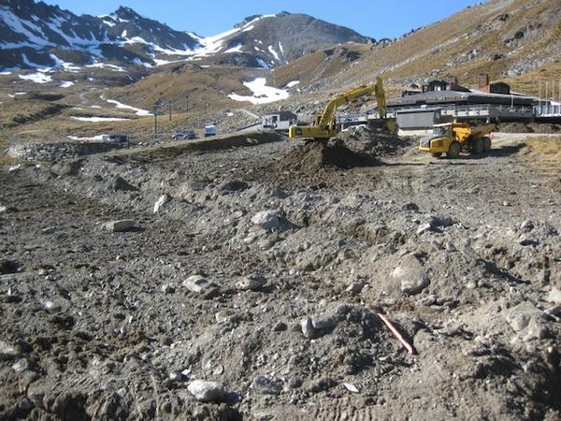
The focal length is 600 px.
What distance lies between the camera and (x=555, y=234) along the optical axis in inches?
444

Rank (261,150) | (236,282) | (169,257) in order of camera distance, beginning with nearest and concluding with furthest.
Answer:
1. (236,282)
2. (169,257)
3. (261,150)

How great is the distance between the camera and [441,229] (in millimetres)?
12273

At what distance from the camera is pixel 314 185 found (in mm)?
22531

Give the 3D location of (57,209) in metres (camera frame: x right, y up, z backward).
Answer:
(-7.57, 0.05, -20.20)

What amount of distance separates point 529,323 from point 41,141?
5290cm

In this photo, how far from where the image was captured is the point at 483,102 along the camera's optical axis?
184 ft

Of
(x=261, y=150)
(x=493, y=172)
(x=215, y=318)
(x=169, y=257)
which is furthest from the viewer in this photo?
(x=261, y=150)

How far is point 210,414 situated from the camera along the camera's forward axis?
6512 mm

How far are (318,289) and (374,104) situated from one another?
5913cm

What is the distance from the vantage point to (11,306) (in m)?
10.0

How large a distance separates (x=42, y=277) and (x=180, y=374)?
17.8ft

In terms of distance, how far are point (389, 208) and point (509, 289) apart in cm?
513

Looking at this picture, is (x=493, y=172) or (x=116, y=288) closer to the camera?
(x=116, y=288)

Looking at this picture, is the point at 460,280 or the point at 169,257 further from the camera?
the point at 169,257

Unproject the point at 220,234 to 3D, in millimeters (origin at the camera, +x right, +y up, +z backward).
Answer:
(-1478, -584, -14586)

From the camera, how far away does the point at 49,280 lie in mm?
11391

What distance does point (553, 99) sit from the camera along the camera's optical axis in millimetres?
64062

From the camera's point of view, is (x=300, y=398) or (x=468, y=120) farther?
(x=468, y=120)

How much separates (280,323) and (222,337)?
82 cm

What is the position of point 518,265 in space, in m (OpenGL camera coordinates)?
(4.20, -0.96, -10.50)

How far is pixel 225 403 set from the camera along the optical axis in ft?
22.0

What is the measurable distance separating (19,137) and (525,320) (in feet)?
201
